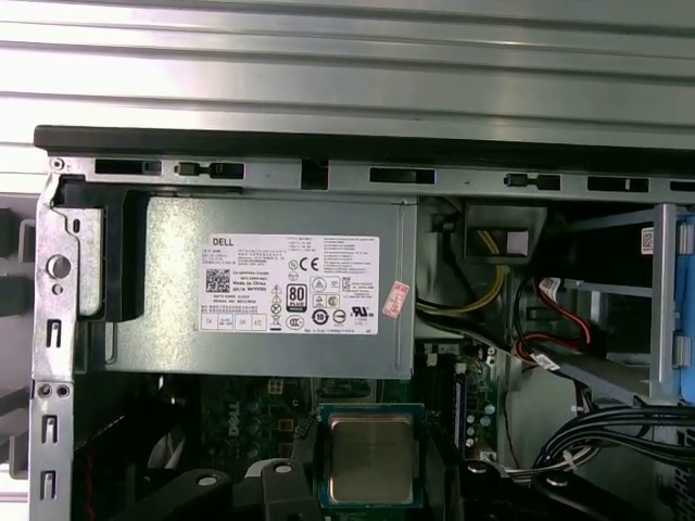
What's the depth of the point at (392,122) in this frame? In millimeters, please. Answer in a sentence.
=> The depth of the point at (392,122) is 346 millimeters.
Can you tell if the point at (137,276) is more than 300 millimeters away from the camera?
=> nope
Distance of the cpu near (369,459) relative to the point at (355,270)? In millimeters, please. Answer in a sentence.
=> The direct distance between the point at (355,270) and the cpu near (369,459) works out to 76 millimeters.
